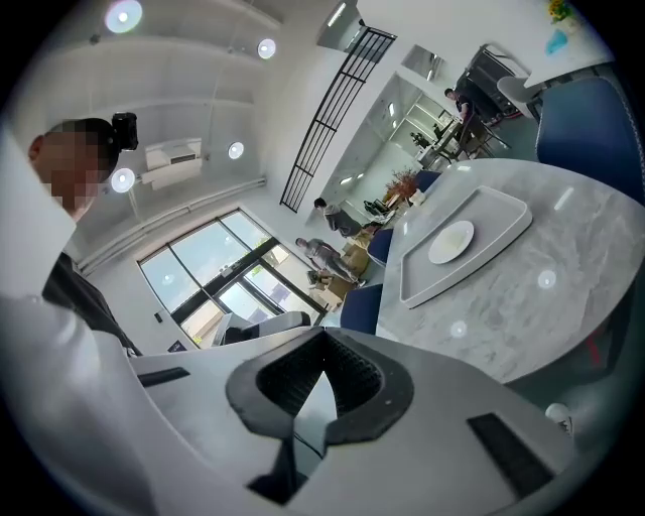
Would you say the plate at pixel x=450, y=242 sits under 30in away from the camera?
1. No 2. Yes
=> 2.
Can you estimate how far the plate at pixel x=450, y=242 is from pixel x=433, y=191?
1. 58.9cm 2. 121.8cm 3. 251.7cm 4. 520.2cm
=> 1.
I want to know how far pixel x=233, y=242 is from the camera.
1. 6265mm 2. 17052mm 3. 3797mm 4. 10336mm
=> 3.
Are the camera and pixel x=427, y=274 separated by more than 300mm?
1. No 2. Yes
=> 2.
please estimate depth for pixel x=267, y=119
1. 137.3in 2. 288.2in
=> 1.
